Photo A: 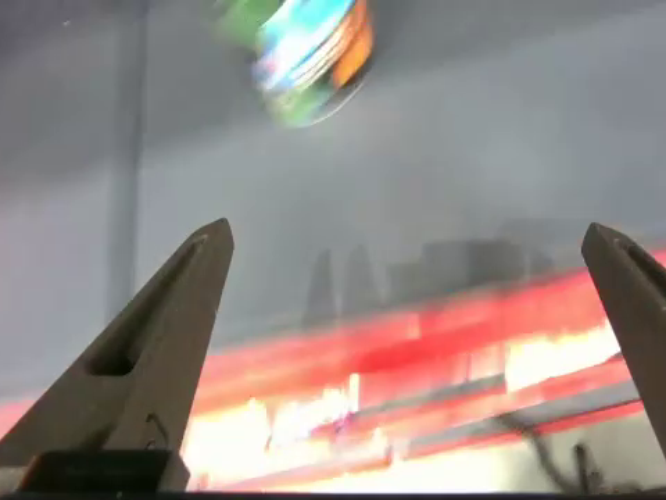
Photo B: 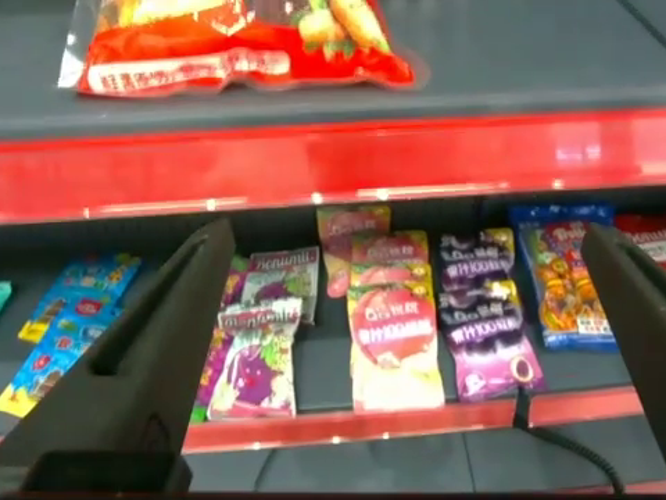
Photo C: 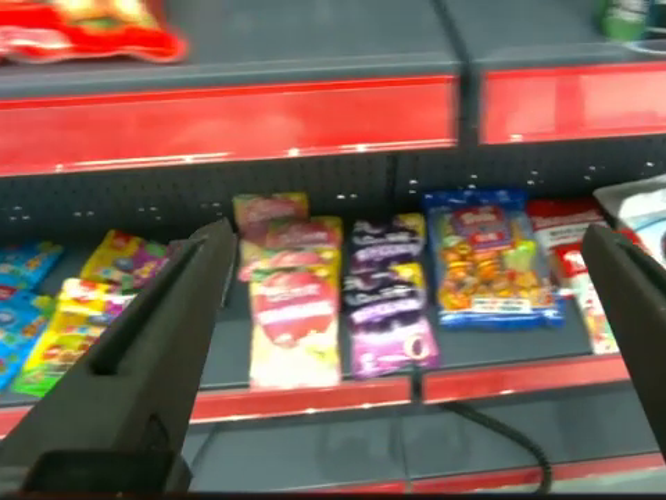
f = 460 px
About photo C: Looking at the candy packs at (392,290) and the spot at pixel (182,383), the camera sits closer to the spot at pixel (182,383).
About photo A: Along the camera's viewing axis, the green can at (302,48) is 24.0 centimetres out.
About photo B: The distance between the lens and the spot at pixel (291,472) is 86.5 centimetres.
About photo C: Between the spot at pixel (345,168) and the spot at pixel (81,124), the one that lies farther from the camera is the spot at pixel (345,168).
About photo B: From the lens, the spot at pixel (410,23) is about 29.3 centimetres away.
